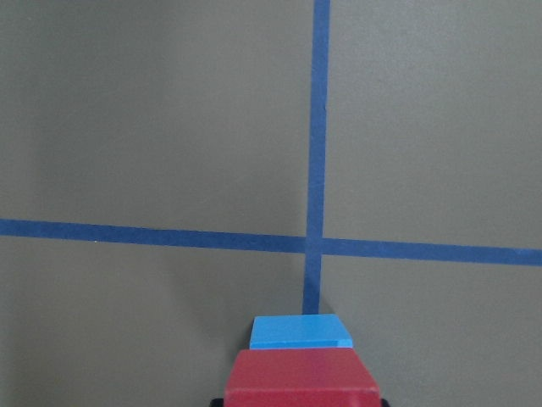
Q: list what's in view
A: red block, light blue block, dark blue tape lines, grey surface
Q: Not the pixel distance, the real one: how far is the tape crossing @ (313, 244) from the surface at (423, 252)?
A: Close to 2.6 in.
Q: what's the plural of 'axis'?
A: The plural of 'axis' is 'axes'.
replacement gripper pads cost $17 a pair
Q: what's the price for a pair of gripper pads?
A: $17
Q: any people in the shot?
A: no, nobody visible
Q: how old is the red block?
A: Can't tell its age from a photo.
